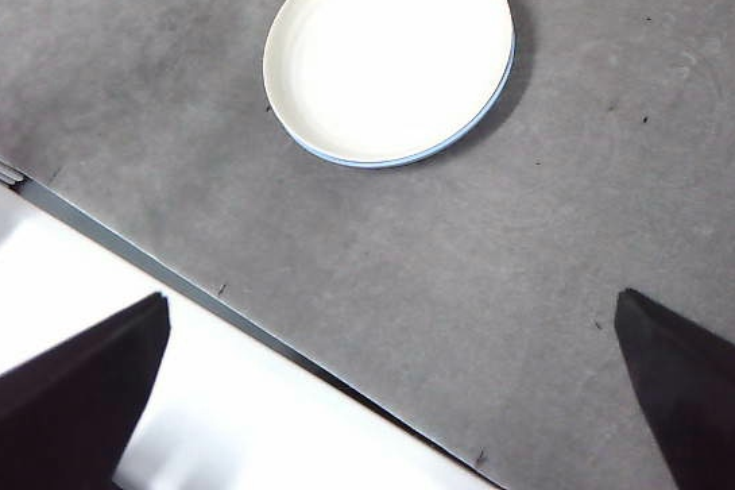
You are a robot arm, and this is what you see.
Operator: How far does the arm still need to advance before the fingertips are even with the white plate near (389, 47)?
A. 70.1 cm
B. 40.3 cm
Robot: B.
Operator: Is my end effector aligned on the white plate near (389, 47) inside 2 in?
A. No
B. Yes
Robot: B.
